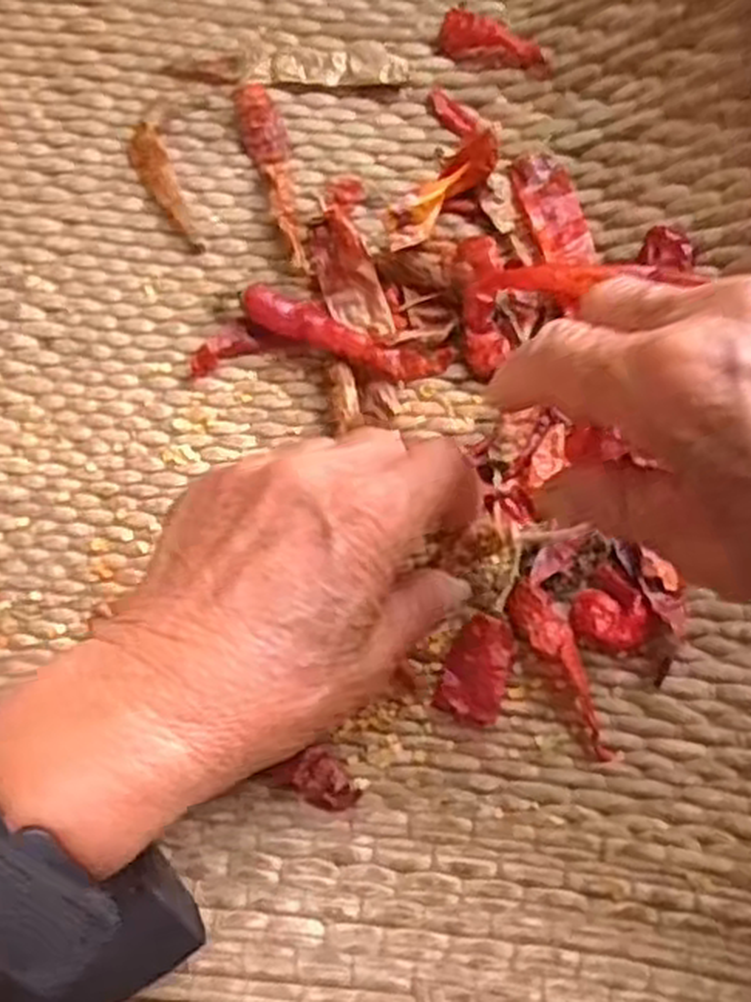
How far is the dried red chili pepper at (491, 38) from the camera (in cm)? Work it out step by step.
Opposite edges: (439, 27), (549, 64)
Actual size ~ 5.0 cm
Size in the image = sqrt((549 - 439)**2 + (64 - 27)**2) = 116 px
Focal length ~ 930 px
Depth = focal length * actual size / size in the image = 930 * 5.0 / 116 = 40.1 cm
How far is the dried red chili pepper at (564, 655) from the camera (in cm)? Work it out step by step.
Opposite edges: (513, 588), (615, 754)
Actual size ~ 6.5 cm
Size in the image = sqrt((615 - 513)**2 + (754 - 588)**2) = 195 px
Depth = focal length * actual size / size in the image = 930 * 6.5 / 195 = 31.0 cm
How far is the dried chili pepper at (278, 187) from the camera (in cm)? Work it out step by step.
Opposite edges: (235, 89), (308, 270)
Actual size ~ 7.9 cm
Size in the image = sqrt((308 - 235)**2 + (270 - 89)**2) = 195 px
Depth = focal length * actual size / size in the image = 930 * 7.9 / 195 = 37.7 cm
